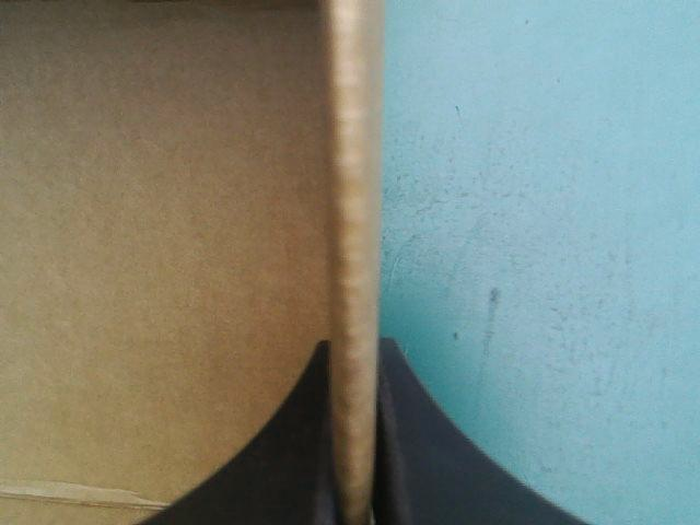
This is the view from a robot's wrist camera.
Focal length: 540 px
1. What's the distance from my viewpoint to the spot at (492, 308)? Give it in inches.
14.7 inches
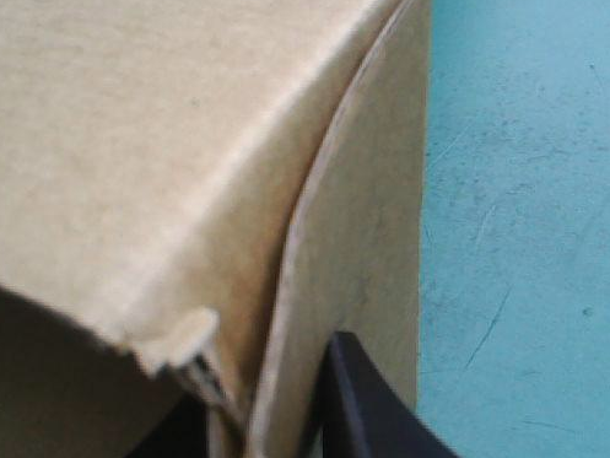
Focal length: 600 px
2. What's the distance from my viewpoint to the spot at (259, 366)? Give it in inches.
3.4 inches
